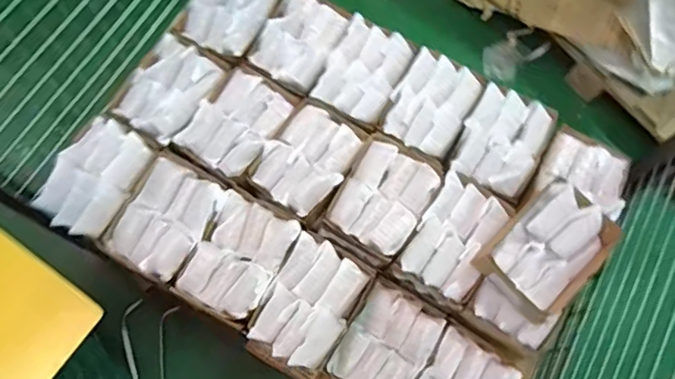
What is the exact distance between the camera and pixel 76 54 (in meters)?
0.95

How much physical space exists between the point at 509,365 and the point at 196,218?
636mm

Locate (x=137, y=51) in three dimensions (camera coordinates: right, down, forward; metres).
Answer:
(-0.389, -0.270, 1.103)

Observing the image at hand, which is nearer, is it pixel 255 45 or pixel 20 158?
pixel 20 158

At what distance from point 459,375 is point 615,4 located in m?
0.94

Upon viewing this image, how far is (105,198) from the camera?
1020mm

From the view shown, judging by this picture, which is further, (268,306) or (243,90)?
(243,90)

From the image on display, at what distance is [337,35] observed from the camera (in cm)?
115.2

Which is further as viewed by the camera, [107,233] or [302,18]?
[302,18]

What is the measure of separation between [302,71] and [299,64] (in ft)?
0.06

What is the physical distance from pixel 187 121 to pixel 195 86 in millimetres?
79

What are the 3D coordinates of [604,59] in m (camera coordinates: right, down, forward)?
(0.668, -0.326, 1.419)

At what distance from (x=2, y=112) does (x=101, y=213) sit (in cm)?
23.4

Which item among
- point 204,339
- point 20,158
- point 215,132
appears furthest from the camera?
point 204,339

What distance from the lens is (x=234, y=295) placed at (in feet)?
3.24

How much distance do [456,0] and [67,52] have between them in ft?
3.50

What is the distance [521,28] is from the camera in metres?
1.54

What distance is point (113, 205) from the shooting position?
102.4 centimetres

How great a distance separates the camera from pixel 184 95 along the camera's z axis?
1.10 meters

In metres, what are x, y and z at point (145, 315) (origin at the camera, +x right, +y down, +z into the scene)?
(-0.443, 0.292, 1.309)

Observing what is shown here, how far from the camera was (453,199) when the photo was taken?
1032 millimetres

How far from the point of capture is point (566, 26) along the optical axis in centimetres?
145.0

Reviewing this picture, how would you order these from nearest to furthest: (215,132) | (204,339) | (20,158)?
(20,158) → (215,132) → (204,339)
